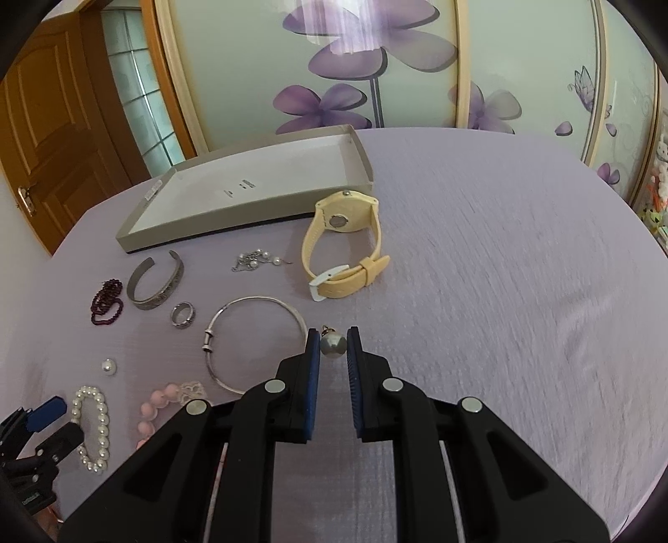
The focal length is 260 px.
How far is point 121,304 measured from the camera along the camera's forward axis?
0.603 ft

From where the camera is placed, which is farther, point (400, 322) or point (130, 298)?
point (130, 298)

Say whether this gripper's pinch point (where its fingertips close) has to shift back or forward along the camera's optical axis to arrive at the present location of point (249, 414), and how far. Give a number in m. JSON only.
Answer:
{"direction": "back", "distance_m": 0.067}

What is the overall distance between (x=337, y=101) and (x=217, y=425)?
76.6 centimetres

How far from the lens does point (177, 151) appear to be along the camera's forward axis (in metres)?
2.038

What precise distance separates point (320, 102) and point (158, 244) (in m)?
0.607

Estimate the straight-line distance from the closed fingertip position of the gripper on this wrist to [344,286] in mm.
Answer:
39

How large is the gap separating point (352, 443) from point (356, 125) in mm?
772

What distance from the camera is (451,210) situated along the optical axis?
21.7 cm

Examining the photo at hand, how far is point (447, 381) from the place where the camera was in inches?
4.76

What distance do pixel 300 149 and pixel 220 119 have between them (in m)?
0.494

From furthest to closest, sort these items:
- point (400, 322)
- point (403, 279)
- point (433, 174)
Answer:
point (433, 174) > point (403, 279) > point (400, 322)

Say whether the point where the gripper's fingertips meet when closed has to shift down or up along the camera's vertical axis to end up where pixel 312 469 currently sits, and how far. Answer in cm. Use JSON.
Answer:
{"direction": "down", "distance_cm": 6.1}

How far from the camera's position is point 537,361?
0.377 feet

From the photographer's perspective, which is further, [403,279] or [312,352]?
[403,279]

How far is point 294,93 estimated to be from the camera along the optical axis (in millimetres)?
589

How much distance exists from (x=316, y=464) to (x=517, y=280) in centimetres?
17.9

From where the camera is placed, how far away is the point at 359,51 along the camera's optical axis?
501mm

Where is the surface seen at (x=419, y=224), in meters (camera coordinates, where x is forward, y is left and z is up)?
(0.207, -0.072, 0.039)

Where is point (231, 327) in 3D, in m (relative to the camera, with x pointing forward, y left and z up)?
(0.161, 0.069, -0.038)

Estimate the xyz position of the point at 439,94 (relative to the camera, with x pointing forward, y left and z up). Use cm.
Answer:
(58.8, -31.6, 52.7)

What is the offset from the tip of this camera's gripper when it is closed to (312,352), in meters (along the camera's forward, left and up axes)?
(-0.032, 0.009, 0.005)

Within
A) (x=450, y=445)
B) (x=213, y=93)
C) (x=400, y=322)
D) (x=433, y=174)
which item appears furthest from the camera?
(x=213, y=93)

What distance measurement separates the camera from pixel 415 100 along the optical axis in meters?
0.610

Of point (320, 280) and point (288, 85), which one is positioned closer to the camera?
point (320, 280)

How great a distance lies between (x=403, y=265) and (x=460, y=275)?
43mm

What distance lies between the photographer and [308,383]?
79 mm
